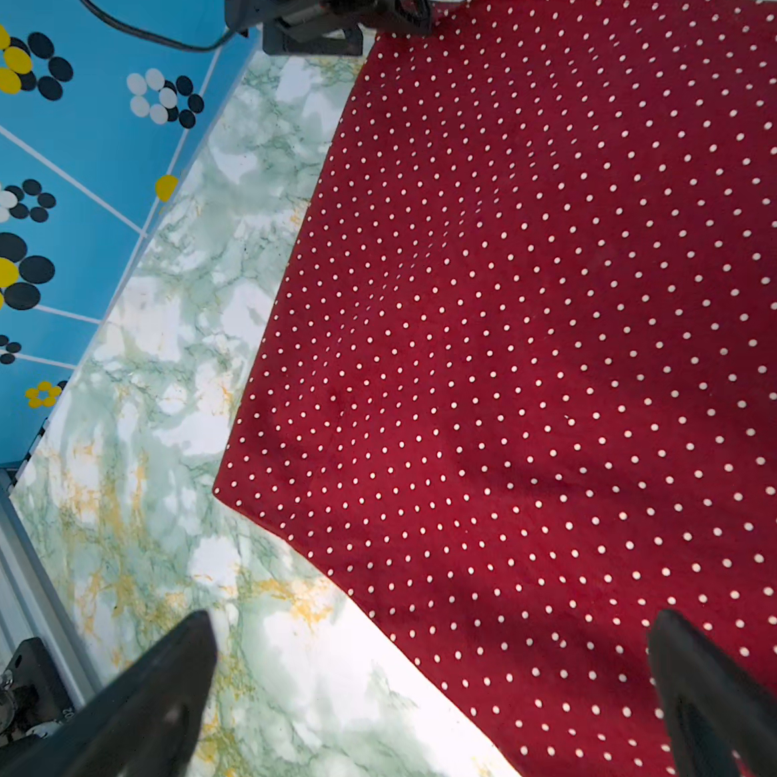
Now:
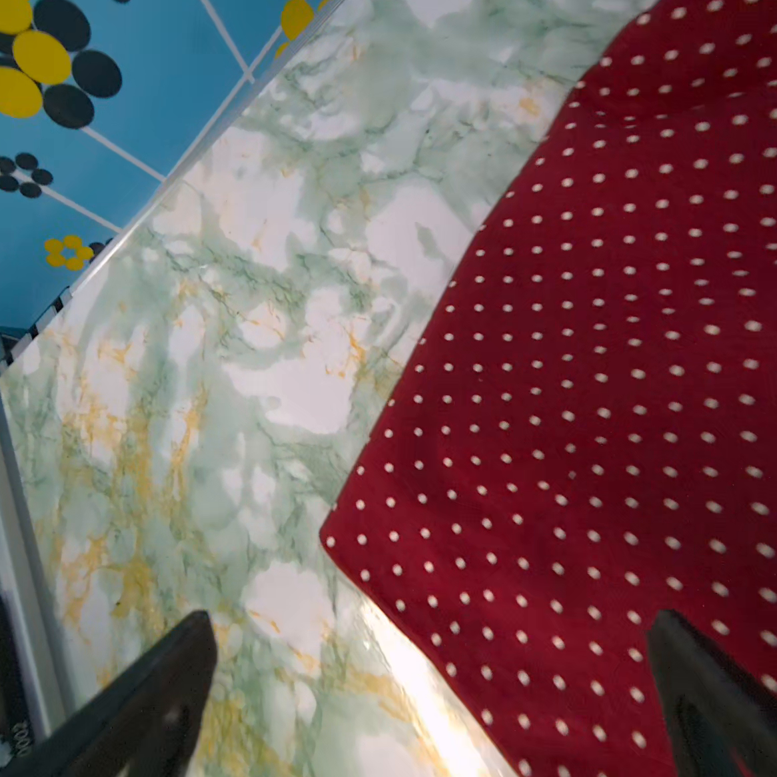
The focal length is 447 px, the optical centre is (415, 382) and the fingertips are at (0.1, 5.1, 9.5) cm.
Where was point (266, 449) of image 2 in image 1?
[186, 474]
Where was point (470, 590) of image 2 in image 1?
[300, 494]
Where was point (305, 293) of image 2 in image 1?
[193, 370]
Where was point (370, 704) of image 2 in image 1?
[266, 597]
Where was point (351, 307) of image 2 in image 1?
[220, 370]
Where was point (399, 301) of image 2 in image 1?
[245, 357]
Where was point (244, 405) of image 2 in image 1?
[169, 452]
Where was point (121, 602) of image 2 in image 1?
[117, 605]
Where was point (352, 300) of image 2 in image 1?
[220, 365]
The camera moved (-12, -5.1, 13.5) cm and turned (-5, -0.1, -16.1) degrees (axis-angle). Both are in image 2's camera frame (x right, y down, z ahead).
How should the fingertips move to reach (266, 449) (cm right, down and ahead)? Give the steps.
Same point in image 1: (186, 474)
Lens distortion: small
Corrected for the turn = (186, 474) rotated by (5, 0.1, 16.1) degrees = (178, 368)
Parallax in x = 178 - 266 = -88 px
Pixels from centre = 178 - 415 = -237 px
Depth = (focal length * move right - pixels from centre * move ahead) / parallax = (447 * (-12) - (-237) * 13.5) / (-88) = (-5364 - (-3199.5)) / (-88) = -2164.5 / (-88) = 24.6 cm
Right of the camera: about -8.2 cm
Down from the camera: about 3.4 cm
From the fingertips = (right, down, depth) - fingertips = (-8.2, 3.4, 24.6) - (0.1, 5.1, 9.5) = (-8.3, -1.7, 15.1) cm
Between the fingers? no
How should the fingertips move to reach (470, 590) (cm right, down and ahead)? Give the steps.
Same point in image 1: (300, 494)
Lens distortion: small
Corrected for the turn = (300, 494) rotated by (5, 0.1, 16.1) degrees = (282, 418)
Parallax in x = 282 - 470 = -188 px
Pixels from centre = 282 - 415 = -133 px
Depth = (focal length * move right - pixels from centre * move ahead) / parallax = (447 * (-12) - (-133) * 13.5) / (-188) = (-5364 - (-1795.5)) / (-188) = -3568.5 / (-188) = 19.0 cm
Right of the camera: about 2.3 cm
Down from the camera: about 8.2 cm
From the fingertips = (right, down, depth) - fingertips = (2.3, 8.2, 19.0) - (0.1, 5.1, 9.5) = (2.2, 3.1, 9.5) cm
Between the fingers? no
